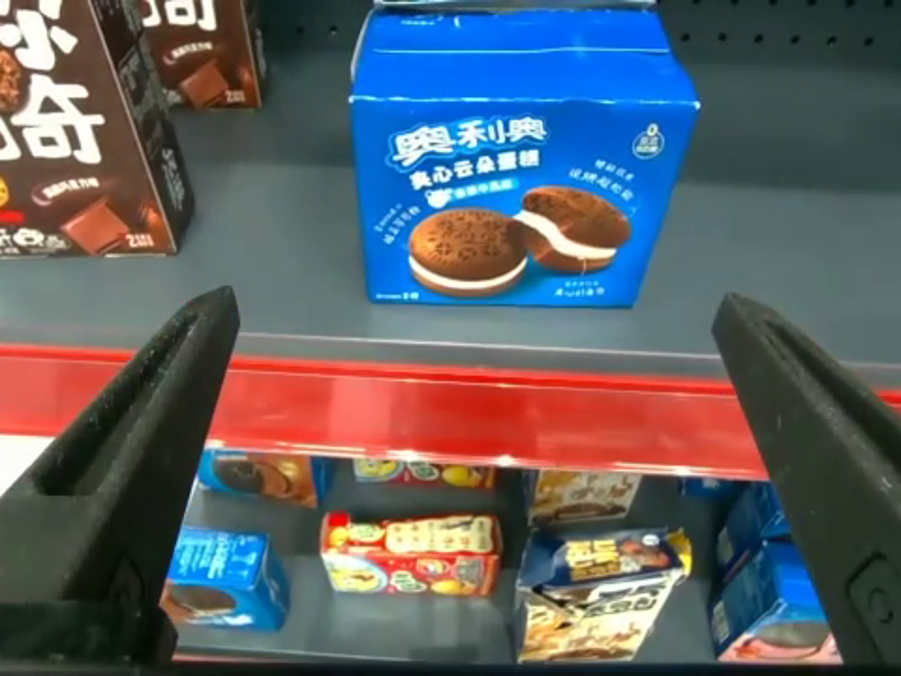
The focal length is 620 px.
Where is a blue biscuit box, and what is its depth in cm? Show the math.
Pixel: (526, 109)
Edge pixels: (355, 157), (680, 157)
Size in pixels = 680 - 355 = 325 px
Physical size ≈ 10.9 cm
Distance from the camera = focal length * physical size / size in pixels = 620 * 10.9 / 325 = 20.8 cm
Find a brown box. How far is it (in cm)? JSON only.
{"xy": [12, 83], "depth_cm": 22.0}
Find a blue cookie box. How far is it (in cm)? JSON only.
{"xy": [226, 562], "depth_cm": 50.2}
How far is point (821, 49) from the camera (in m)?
0.413
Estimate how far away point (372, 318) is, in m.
0.249
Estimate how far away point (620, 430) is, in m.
0.240
